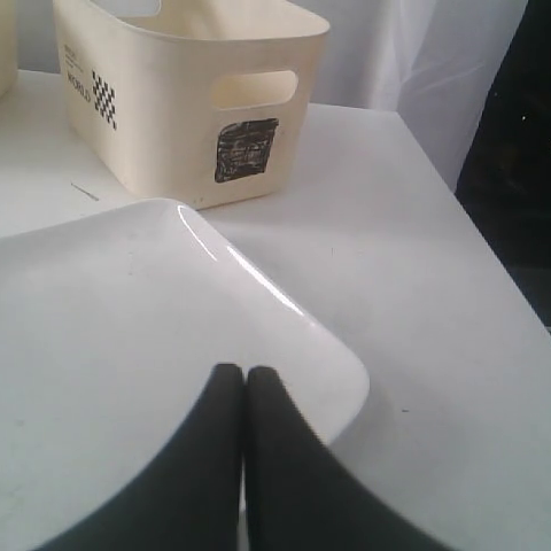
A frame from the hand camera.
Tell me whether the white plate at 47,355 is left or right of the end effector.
Left, that's it.
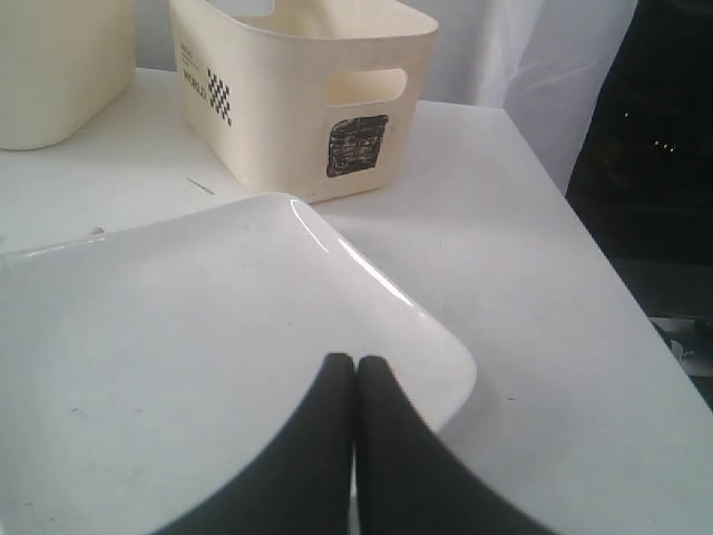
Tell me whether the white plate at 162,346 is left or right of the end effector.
Left, that's it.
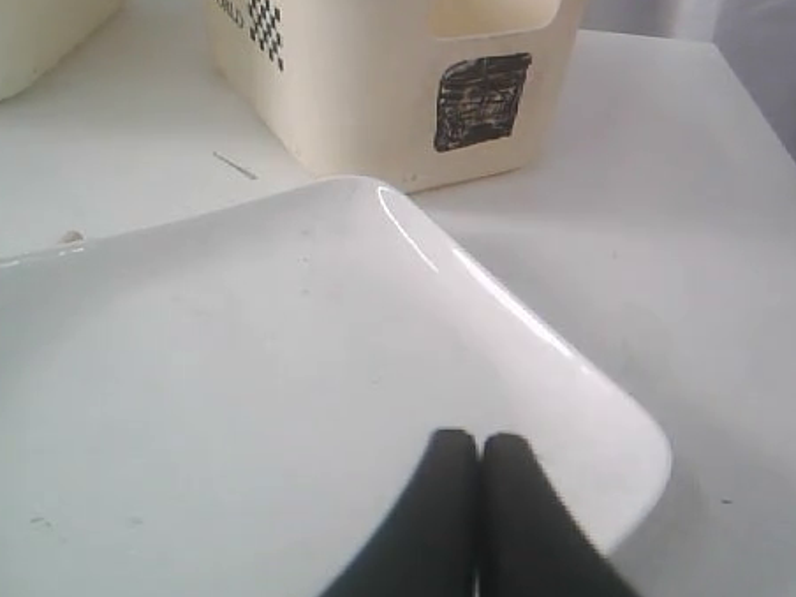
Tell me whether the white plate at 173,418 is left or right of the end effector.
Left, that's it.
